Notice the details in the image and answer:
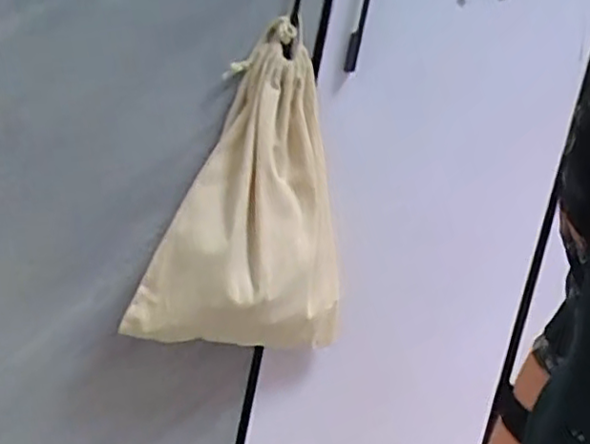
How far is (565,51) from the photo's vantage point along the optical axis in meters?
0.948

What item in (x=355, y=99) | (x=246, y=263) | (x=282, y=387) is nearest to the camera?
(x=246, y=263)

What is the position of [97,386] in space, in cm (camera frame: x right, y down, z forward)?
(-25.4, 21.1, 88.1)

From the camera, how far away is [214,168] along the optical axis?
0.796m

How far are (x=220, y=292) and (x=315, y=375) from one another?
288 millimetres

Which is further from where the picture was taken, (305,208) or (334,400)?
(334,400)

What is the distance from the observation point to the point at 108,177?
3.059 ft

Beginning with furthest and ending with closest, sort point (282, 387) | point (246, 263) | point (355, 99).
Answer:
point (282, 387)
point (355, 99)
point (246, 263)

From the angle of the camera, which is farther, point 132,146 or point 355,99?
point 132,146

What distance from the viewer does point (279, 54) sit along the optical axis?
2.611ft

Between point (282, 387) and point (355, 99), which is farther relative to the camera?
point (282, 387)

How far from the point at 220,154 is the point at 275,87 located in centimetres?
10.2

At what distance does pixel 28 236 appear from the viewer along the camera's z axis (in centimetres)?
101.8

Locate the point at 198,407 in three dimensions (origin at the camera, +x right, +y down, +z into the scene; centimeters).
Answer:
(-13.1, 25.1, 92.8)

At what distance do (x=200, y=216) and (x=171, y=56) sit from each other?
182mm

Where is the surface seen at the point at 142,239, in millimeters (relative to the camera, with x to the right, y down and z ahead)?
(-224, 25, 1006)

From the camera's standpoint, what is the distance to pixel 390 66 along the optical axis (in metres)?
0.865

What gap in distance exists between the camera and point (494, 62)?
905 millimetres

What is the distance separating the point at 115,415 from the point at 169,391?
0.075 metres

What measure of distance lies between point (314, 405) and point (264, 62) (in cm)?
50.9

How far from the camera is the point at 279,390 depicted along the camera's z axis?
3.144 ft

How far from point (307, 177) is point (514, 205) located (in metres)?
0.384

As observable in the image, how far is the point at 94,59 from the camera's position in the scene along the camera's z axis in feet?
2.224
